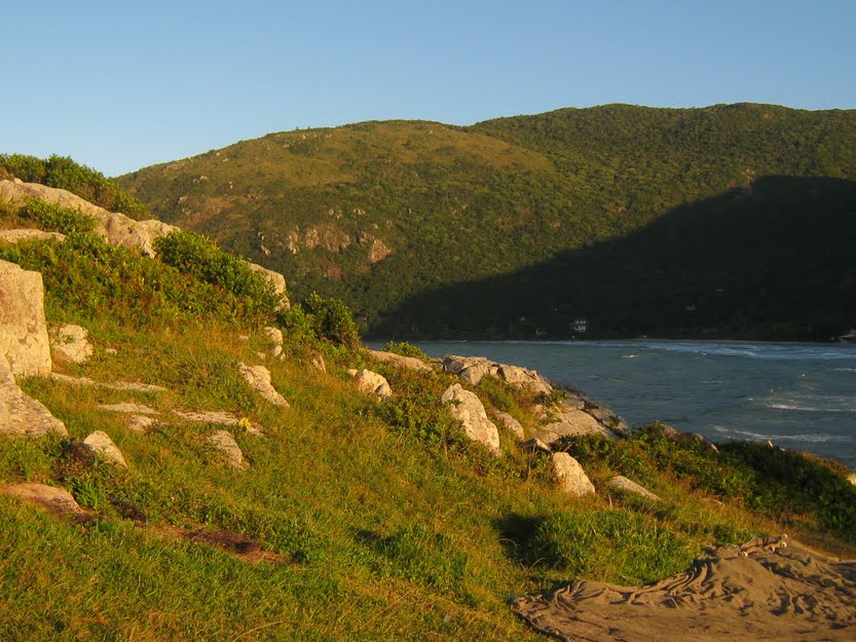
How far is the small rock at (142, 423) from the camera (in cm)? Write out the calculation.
Endpoints: (127, 417), (155, 425)
True span: about 31.9 cm
Span in pixels = sqrt((155 - 127)^2 + (425 - 417)^2) = 29 px
Focal length: about 780 px
Distance from the camera = focal length * true span / span in pixels = 780 * 31.9 / 29 = 858.0 cm
